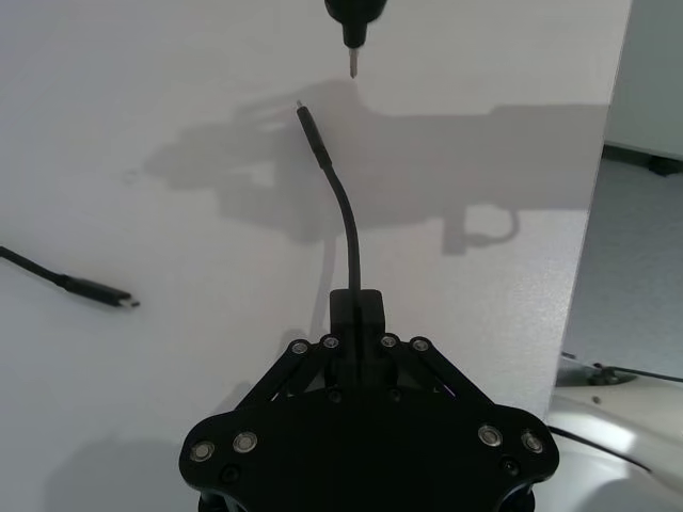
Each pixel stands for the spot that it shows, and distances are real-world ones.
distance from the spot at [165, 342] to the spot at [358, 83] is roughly 18.3 cm
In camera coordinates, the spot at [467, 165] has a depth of 23.3 cm.
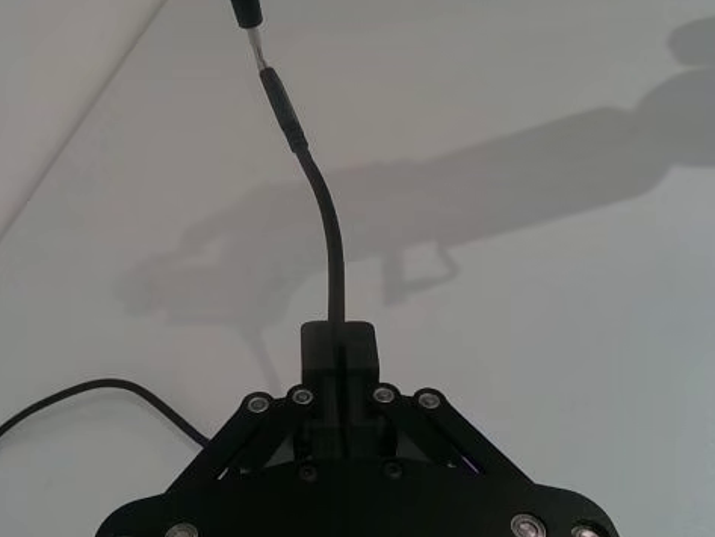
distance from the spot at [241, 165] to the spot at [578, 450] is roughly 28.6 cm
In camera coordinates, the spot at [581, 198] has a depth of 31.2 cm.
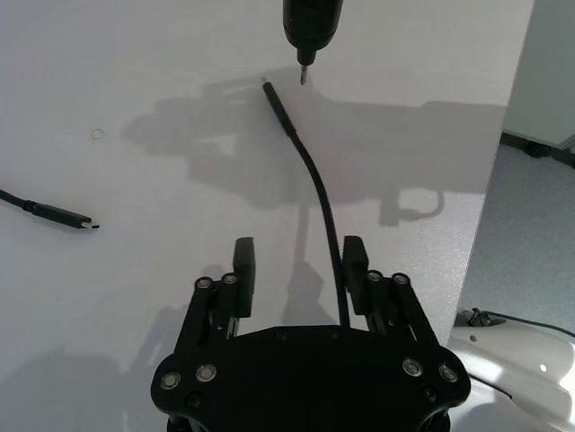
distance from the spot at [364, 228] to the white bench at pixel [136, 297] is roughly 13.8 cm
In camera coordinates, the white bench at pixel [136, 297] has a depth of 19.9 cm.
